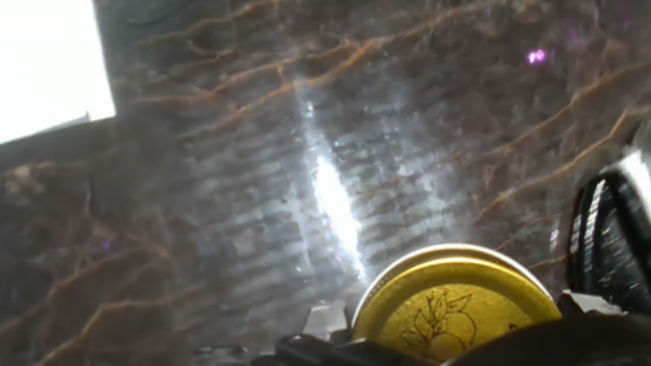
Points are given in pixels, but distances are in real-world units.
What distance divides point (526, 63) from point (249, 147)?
0.139m

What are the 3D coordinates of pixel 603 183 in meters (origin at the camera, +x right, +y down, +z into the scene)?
(0.118, 0.000, 0.255)

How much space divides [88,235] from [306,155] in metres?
0.107

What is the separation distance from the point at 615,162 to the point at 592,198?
3.1cm

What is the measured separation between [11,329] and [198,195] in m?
0.101

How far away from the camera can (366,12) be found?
298mm

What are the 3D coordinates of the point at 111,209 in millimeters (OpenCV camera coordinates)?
(-99, 12, 285)

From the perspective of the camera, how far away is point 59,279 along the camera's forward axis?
0.280m

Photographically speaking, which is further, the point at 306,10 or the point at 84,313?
the point at 306,10

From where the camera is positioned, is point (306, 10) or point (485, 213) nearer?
point (485, 213)

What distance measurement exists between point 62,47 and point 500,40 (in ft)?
0.700

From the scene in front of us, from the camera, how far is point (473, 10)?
0.295m

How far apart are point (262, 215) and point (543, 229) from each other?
129mm

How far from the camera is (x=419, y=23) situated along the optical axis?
29.5 cm

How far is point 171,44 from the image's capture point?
299mm

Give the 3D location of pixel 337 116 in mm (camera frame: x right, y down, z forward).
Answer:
(6, -32, 288)

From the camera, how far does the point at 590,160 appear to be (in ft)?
0.914

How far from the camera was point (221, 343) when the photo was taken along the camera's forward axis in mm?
271

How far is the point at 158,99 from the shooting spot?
0.294 meters

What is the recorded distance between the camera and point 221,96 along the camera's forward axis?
0.293 meters
